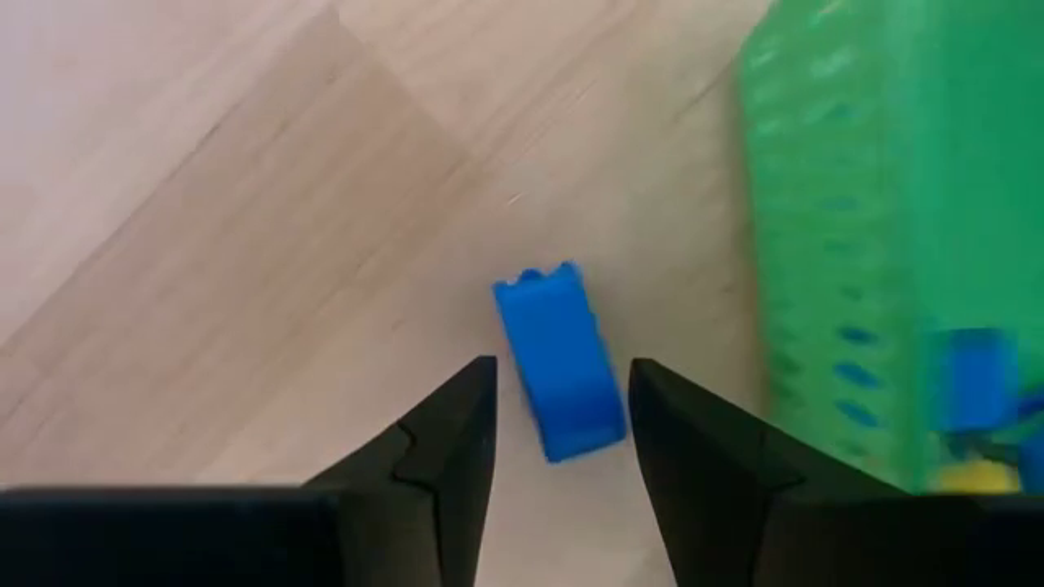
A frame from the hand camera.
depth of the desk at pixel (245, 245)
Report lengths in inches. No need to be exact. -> 4 in
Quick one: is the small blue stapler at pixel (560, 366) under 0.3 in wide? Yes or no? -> no
